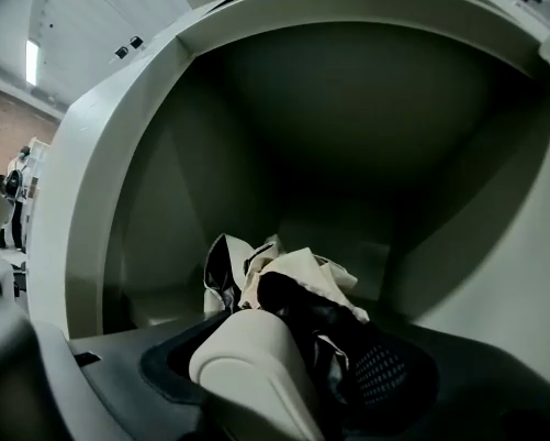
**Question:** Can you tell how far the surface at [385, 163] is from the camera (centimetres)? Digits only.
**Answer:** 21.2

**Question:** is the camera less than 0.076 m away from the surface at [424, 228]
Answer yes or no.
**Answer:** No.

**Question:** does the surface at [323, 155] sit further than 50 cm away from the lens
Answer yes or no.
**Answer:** No.

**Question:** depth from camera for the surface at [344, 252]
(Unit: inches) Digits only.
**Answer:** 14.1

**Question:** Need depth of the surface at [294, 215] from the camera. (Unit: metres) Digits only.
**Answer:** 0.403

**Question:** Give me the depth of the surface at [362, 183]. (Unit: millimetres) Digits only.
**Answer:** 290

